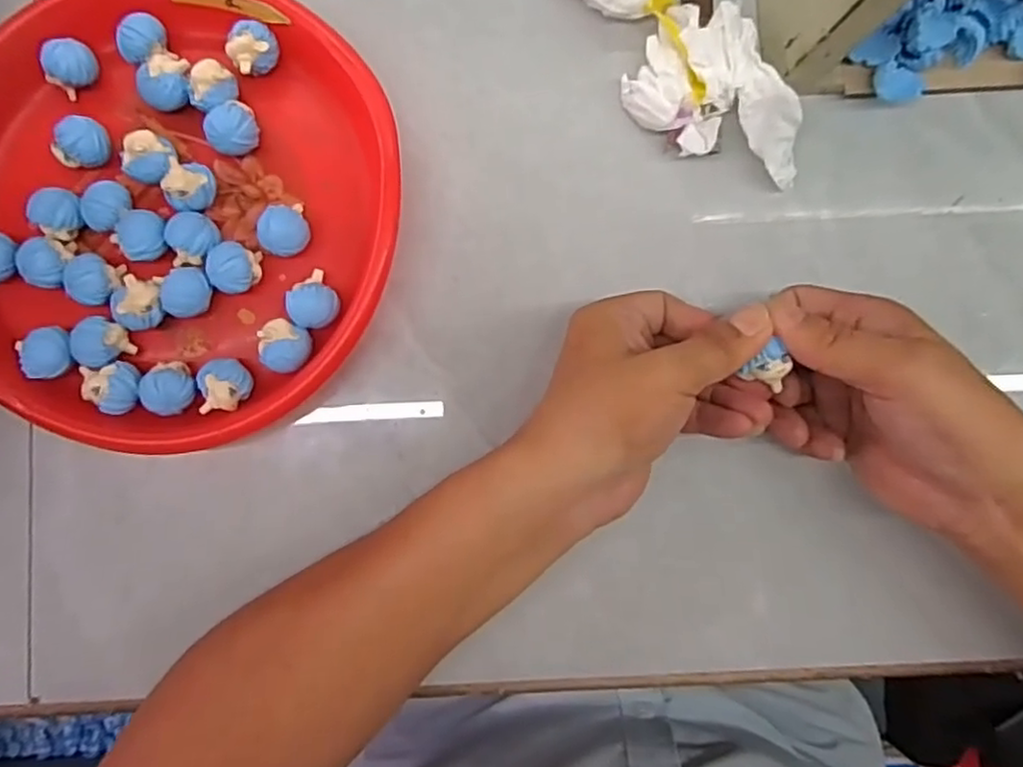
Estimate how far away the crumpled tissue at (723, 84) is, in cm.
37.2
